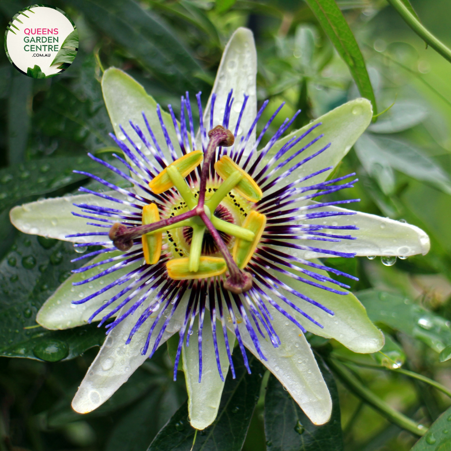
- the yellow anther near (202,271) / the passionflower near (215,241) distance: 7 mm
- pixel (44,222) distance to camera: 155 mm
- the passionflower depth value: 148 mm
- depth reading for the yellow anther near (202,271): 149 mm
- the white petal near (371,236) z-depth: 151 mm
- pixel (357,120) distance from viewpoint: 155 mm
